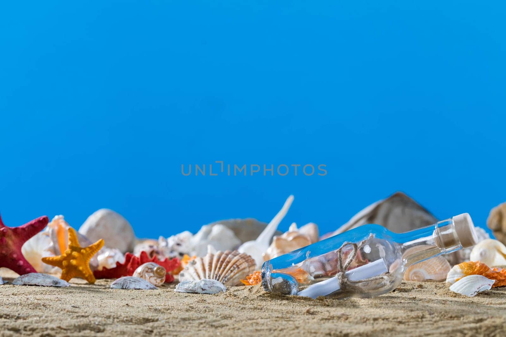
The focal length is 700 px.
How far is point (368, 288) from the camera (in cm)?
39.8
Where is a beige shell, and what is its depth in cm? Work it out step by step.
Location: (219, 267)
Edges: (179, 273), (255, 265)
Apparent span = sqrt((255 - 179)^2 + (273 - 265)^2) = 76 px
Actual span: about 5.9 cm
Depth = focal length * actual span / apparent span = 700 * 5.9 / 76 = 54.3 cm
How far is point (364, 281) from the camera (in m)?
0.396
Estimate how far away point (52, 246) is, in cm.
62.9
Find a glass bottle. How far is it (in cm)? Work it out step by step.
Location: (363, 260)
Edges: (263, 284), (475, 233)
Apparent span = sqrt((475 - 263)^2 + (284 - 233)^2) = 218 px
Actual span: about 12.5 cm
Depth = focal length * actual span / apparent span = 700 * 12.5 / 218 = 40.1 cm
